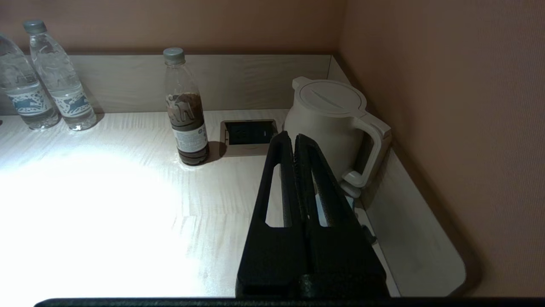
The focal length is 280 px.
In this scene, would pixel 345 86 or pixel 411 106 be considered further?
pixel 345 86

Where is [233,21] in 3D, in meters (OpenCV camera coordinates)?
(-0.085, -0.288, 0.596)

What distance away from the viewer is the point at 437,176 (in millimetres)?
352

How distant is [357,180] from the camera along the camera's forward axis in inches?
18.55

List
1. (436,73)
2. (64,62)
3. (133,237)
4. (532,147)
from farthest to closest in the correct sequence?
1. (64,62)
2. (133,237)
3. (436,73)
4. (532,147)

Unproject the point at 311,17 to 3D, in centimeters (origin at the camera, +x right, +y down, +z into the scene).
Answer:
(8.5, -30.2, 60.6)

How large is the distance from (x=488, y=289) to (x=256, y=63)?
0.574 m

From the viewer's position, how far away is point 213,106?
719 millimetres

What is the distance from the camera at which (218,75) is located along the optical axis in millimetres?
660

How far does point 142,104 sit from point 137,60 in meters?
0.117

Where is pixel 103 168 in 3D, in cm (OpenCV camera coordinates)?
(-35.0, 3.0, 56.6)

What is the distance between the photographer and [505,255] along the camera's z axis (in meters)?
0.266

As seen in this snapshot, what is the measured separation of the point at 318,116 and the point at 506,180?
237 millimetres

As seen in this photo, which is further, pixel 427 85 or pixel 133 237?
pixel 133 237

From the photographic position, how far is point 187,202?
51.5 cm

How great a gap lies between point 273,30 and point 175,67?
0.267 meters

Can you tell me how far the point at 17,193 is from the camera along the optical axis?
511 millimetres

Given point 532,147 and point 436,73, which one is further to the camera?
point 436,73

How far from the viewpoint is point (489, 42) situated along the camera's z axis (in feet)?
0.886

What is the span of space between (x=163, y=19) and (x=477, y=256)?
66.5 centimetres

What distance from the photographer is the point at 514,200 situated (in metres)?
0.254

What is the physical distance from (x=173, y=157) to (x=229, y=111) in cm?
20.3

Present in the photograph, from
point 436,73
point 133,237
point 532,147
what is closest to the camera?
point 532,147
